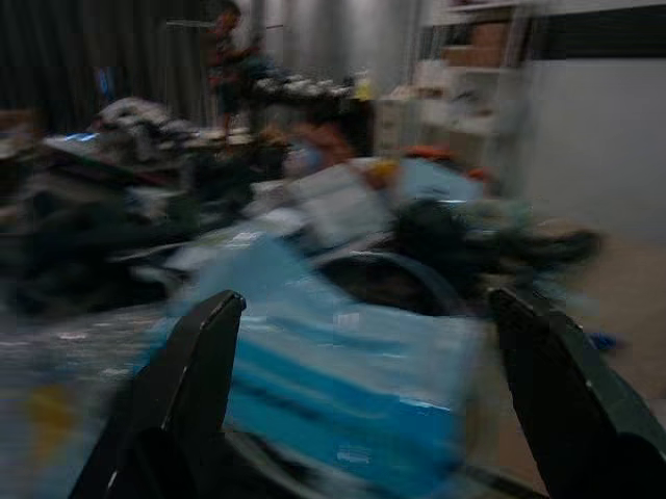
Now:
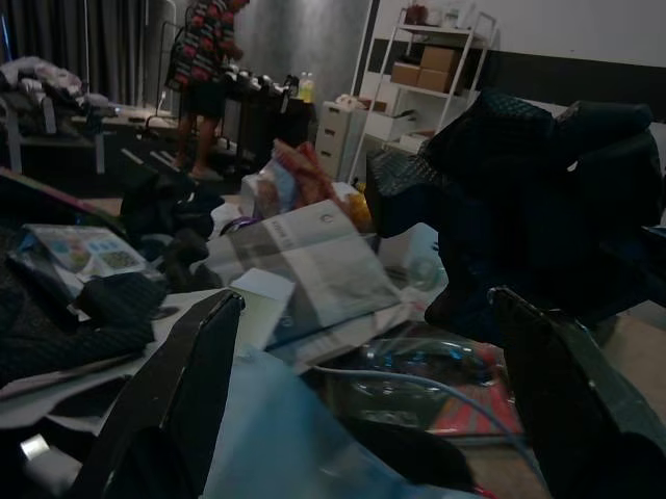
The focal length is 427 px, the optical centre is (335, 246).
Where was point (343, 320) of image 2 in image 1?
[343, 242]
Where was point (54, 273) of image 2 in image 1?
[146, 215]
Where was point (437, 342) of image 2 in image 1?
hidden
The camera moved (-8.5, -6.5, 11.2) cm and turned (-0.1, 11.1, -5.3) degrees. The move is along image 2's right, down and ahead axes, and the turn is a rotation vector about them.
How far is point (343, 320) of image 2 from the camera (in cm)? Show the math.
Same point in image 1: (343, 242)
Lens distortion: small
With the camera's turn undone = (343, 242) rotated by (0.1, -11.1, 5.3) degrees = (260, 238)
Disparity in x = 260 - 343 = -83 px
Pixels from centre = 260 - 335 = -75 px
Depth = (focal length × move right - pixels from centre × move ahead) / disparity = (427 × (-8.5) - (-75) × 11.2) / (-83) = (-3629.5 - (-840)) / (-83) = -2789.5 / (-83) = 33.6 cm
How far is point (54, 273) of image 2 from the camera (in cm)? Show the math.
Same point in image 1: (146, 215)
Lens distortion: small
With the camera's turn undone = (146, 215) rotated by (0.1, -11.1, 5.3) degrees = (41, 187)
Disparity in y = 187 - 273 = -86 px
Pixels from centre = 187 - 246 = -59 px
Depth = (focal length × move down - pixels from centre × move ahead) / disparity = (427 × (-6.5) - (-59) × 11.2) / (-86) = (-2775.5 - (-660.8)) / (-86) = -2114.7 / (-86) = 24.6 cm
